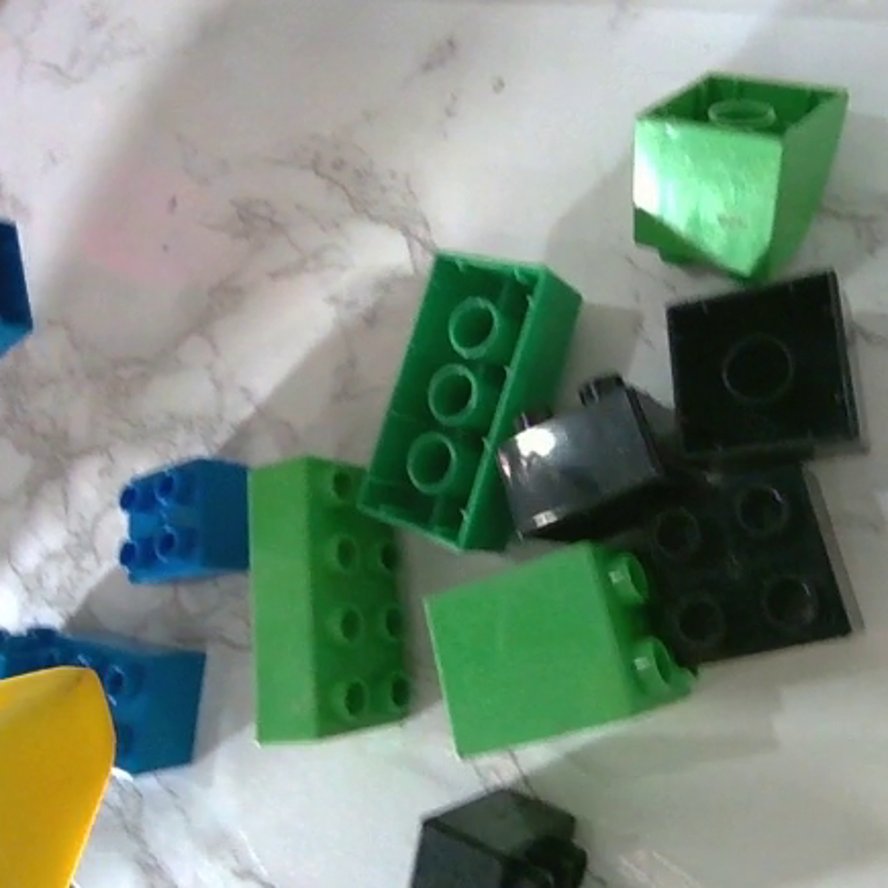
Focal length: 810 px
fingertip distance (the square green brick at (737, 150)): 11 centimeters
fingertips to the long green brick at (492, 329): left: 0 centimeters, up: 1 centimeter and forward: 10 centimeters
